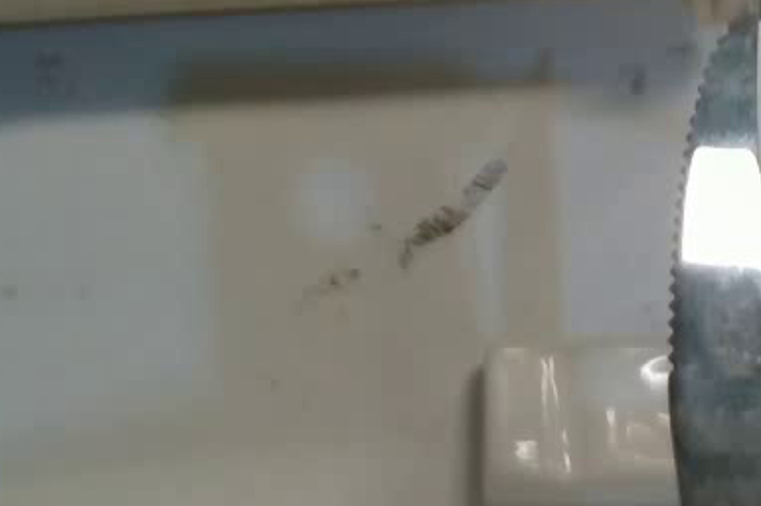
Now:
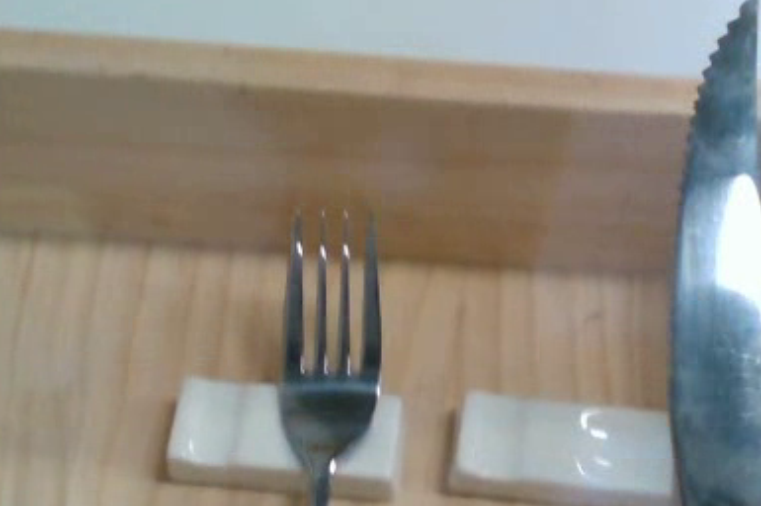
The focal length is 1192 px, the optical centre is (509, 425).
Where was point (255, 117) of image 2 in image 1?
out of view
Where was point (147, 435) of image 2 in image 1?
out of view
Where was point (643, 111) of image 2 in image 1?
out of view
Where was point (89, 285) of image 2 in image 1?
out of view
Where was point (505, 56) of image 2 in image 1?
out of view
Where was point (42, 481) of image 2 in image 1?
out of view
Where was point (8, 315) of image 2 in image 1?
out of view
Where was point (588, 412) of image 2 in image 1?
out of view
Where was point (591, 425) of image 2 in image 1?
out of view
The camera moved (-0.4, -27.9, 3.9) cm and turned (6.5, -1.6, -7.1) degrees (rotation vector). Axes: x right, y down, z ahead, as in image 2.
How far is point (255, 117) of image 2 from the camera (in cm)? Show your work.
In image 1: out of view, so can't triangulate
Estimated depth ≈ 38.0 cm
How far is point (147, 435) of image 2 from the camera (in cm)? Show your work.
In image 1: out of view, so can't triangulate
Estimated depth ≈ 40.7 cm
